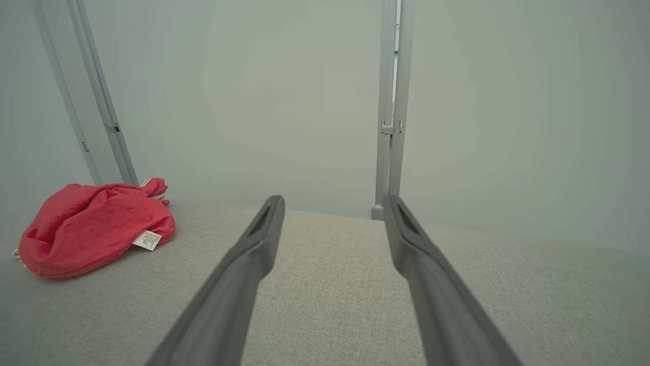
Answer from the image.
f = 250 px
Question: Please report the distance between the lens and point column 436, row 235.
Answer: approximately 413 mm

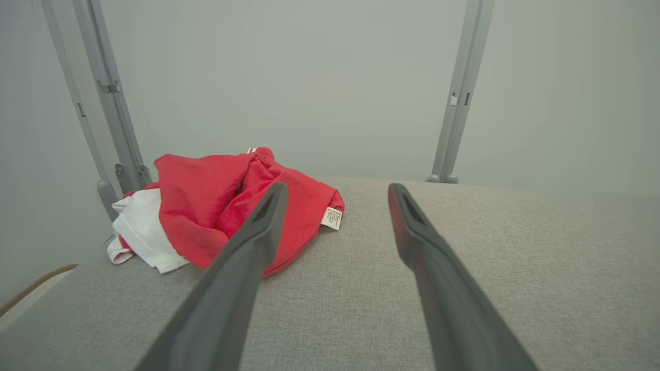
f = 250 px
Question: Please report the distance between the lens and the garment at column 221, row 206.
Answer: approximately 267 mm

